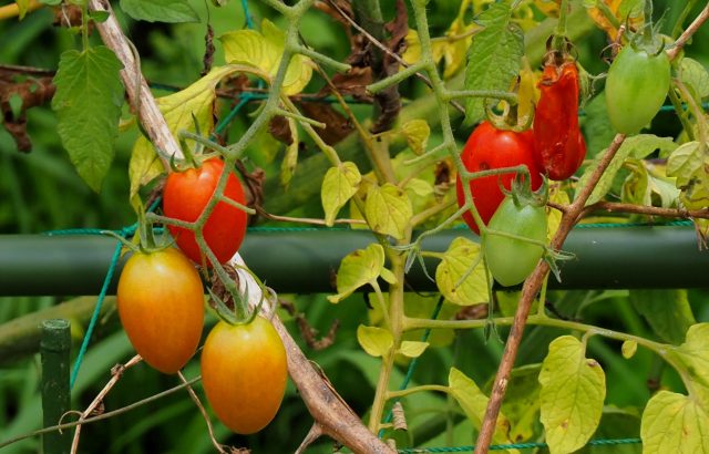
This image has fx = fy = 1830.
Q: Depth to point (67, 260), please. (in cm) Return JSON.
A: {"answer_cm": 74}
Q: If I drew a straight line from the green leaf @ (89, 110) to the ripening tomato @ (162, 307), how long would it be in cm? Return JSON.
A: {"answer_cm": 12}
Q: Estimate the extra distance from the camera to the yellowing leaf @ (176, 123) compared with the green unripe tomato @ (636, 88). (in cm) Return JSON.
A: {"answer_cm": 14}
